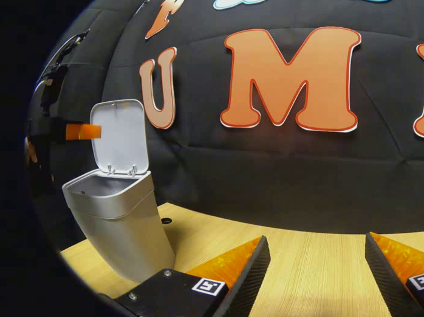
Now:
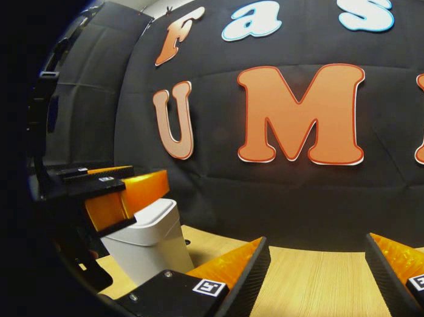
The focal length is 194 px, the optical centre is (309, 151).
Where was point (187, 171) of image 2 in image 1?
[169, 142]
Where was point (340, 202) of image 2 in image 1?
[330, 176]
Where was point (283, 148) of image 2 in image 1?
[269, 112]
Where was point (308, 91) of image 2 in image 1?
[298, 52]
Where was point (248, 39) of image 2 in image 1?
[239, 7]
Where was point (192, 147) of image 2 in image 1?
[173, 114]
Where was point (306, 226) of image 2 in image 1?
[292, 203]
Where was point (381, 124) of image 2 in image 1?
[378, 90]
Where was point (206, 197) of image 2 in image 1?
[188, 170]
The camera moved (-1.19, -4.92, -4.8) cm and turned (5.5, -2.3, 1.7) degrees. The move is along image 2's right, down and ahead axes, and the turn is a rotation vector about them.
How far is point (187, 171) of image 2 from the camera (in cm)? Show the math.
Match in image 1: (169, 142)
Lens distortion: too large to triangulate
Depth by eye ~ 59.1 cm
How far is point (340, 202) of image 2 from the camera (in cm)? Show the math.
Match in image 1: (330, 176)
Lens distortion: too large to triangulate
Depth by eye ~ 54.0 cm
